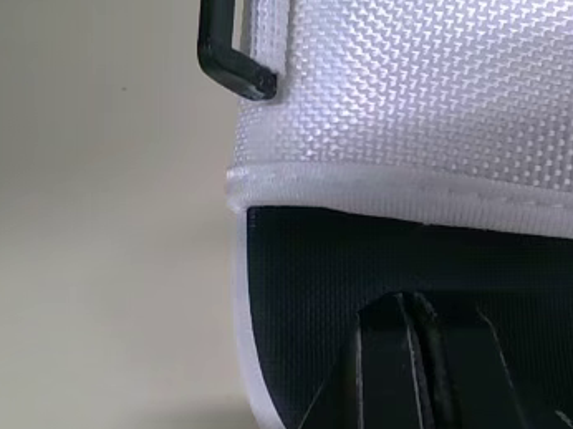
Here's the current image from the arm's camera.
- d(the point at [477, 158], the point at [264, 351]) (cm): 5
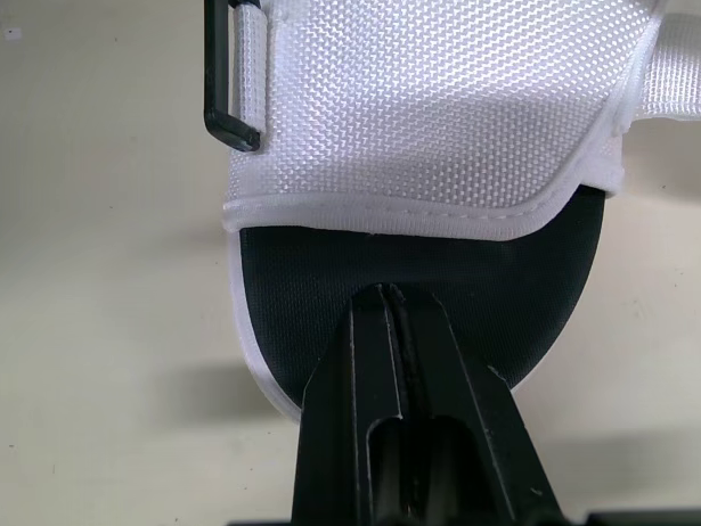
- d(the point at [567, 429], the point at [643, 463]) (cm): 2
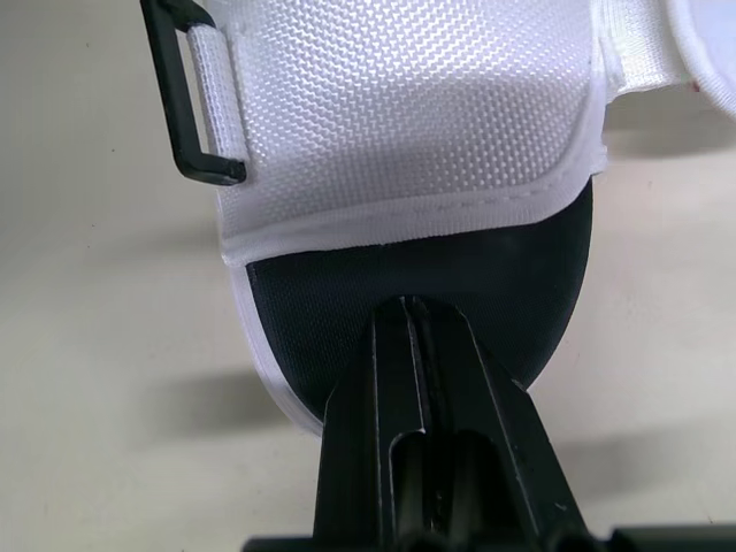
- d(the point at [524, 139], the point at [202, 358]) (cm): 9
